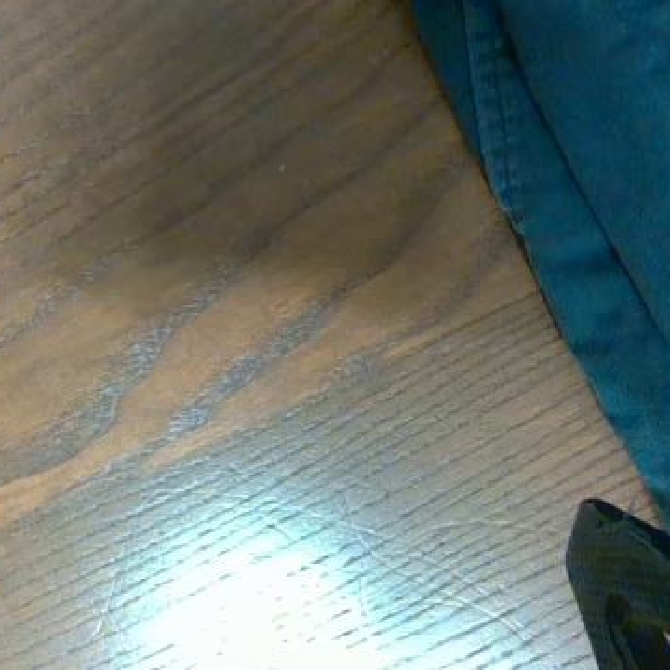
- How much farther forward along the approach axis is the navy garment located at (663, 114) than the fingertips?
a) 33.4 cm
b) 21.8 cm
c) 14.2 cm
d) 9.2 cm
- d
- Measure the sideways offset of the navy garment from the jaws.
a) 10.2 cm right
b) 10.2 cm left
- a
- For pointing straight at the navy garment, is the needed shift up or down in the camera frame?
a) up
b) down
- a
